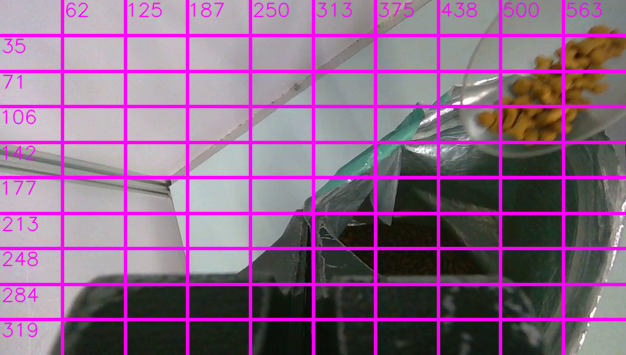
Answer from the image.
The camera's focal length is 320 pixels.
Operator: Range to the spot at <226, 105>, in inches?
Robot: 22.7
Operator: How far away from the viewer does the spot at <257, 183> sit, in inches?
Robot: 22.9
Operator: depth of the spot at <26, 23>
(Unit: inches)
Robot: 13.8
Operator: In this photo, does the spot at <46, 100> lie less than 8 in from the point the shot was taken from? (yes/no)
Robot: No.
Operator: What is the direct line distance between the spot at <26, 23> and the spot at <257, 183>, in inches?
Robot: 14.3
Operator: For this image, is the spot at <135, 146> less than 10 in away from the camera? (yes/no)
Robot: No.
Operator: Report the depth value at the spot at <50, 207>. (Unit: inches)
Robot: 19.8
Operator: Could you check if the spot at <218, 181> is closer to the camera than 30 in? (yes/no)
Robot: Yes.
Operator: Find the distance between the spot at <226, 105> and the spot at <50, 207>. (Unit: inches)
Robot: 12.7
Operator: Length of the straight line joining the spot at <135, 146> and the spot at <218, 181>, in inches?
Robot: 6.3
